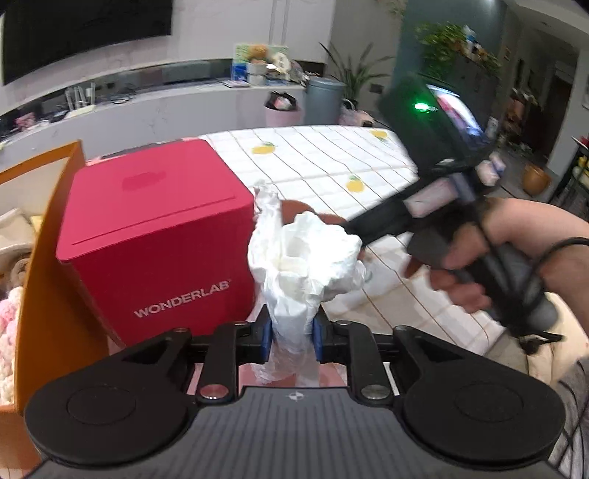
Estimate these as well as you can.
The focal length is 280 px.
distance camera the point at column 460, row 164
The point at column 460, row 164 sits about 5.4 inches away.
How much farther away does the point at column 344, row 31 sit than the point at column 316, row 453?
About 62.9 inches.
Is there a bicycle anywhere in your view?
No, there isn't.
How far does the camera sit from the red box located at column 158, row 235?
About 5.0 inches from the camera.
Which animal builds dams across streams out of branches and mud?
A beaver
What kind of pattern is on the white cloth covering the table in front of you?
Dark lines and yellow fruit
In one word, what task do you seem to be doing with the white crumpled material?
Packing
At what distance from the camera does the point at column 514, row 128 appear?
Maybe 125.2 inches.
